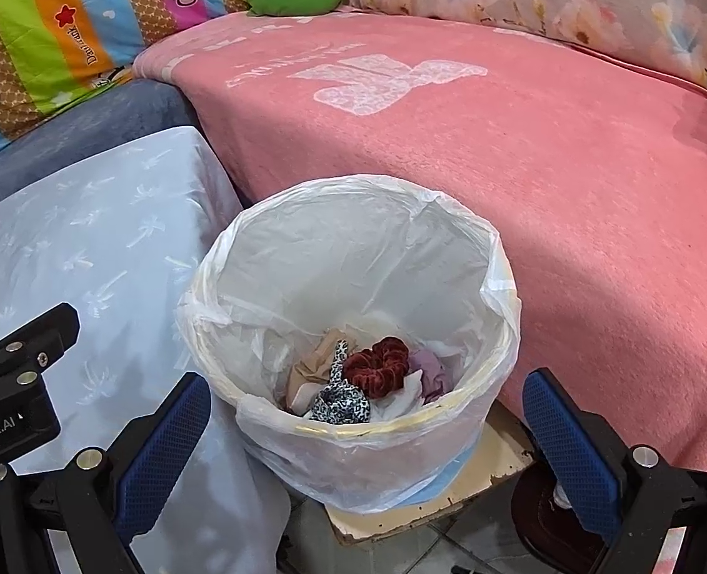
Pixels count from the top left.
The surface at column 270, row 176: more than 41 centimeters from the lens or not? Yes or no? yes
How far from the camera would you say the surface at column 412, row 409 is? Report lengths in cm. 39.1 centimeters
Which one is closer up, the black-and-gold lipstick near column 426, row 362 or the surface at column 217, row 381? not in this picture
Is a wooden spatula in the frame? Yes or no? no
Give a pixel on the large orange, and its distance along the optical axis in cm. large orange not found
